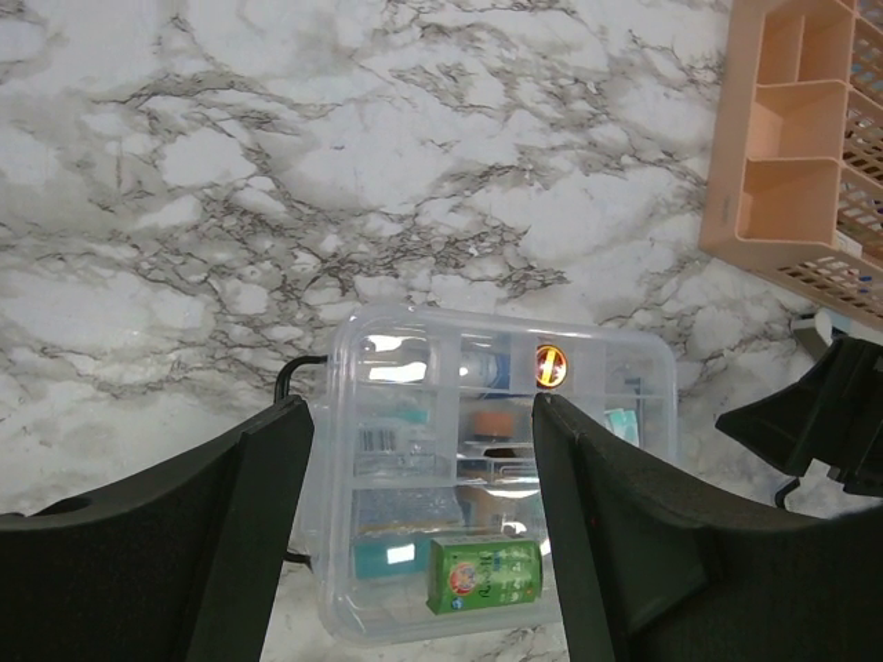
Q1. Which is closer: the rack located at 807,138, the green packet located at 483,571?
A1. the green packet

Q2. Not the length, the width: how wide is the green packet located at 483,571 in millimetres?
A2. 34 millimetres

Q3. From the image, estimate how long the green packet located at 483,571 really is. I need it in millimetres.
A3. 60 millimetres

Q4. Give me the depth of the medicine kit located at 415,415. I need it in millimetres.
A4. 273 millimetres

